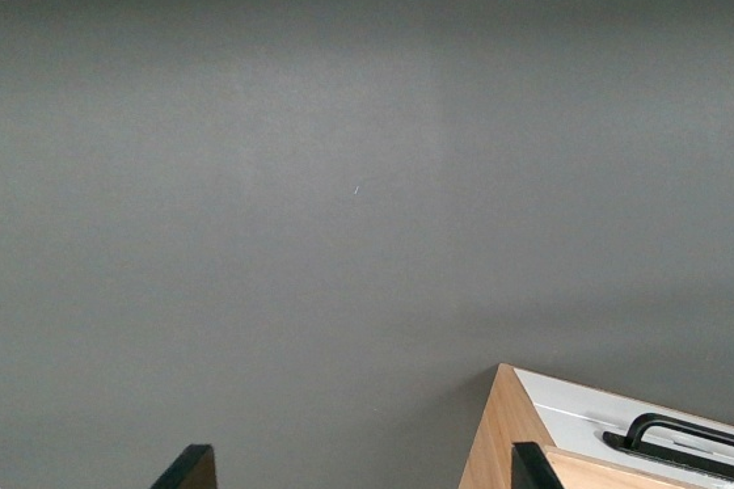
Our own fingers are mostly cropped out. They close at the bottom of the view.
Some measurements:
The separation between the fingertips and the handle at x=650, y=420 measures 34.8cm.
